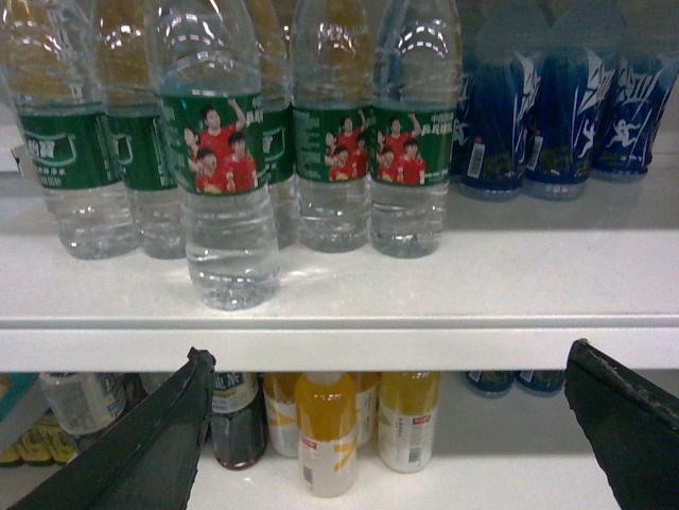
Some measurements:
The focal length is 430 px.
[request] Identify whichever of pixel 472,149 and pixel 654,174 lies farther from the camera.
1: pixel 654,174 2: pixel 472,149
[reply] 1
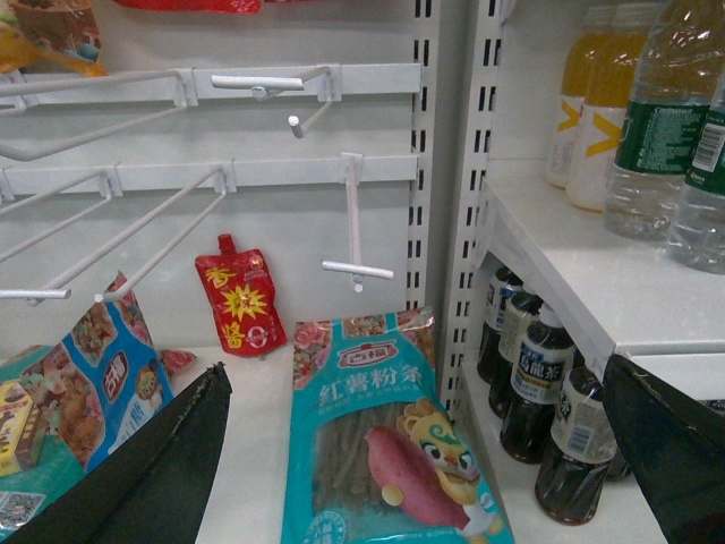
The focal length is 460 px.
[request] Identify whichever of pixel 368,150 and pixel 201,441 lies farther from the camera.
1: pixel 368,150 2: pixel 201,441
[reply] 1
